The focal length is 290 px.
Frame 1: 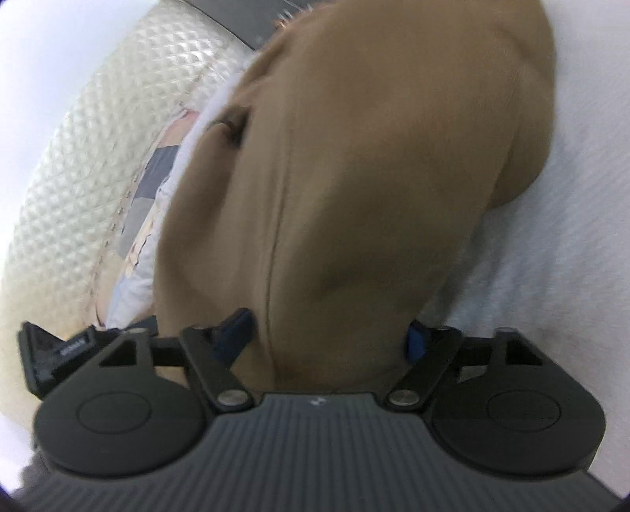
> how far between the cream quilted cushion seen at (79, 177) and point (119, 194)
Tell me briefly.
Somewhere around 16.5 centimetres.
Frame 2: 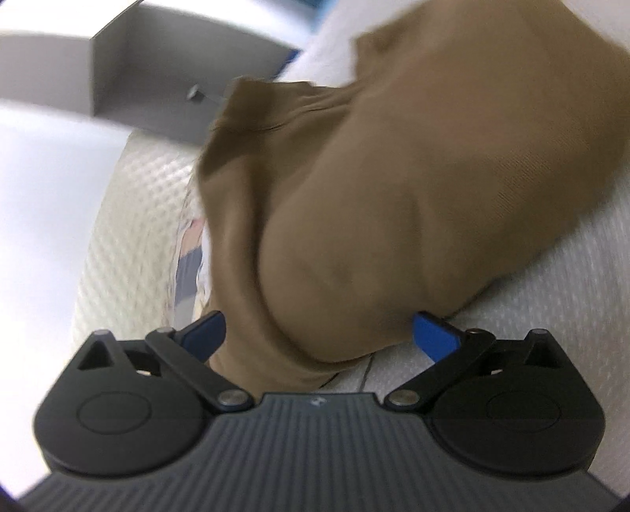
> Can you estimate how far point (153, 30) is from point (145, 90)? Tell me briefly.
Somewhere around 34.7 centimetres.
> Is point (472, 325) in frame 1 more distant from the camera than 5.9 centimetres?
Yes
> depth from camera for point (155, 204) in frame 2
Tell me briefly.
Depth: 103.1 centimetres.
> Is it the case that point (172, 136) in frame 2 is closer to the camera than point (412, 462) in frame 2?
No
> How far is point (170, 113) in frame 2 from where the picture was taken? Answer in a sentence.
It's about 123.6 centimetres away.
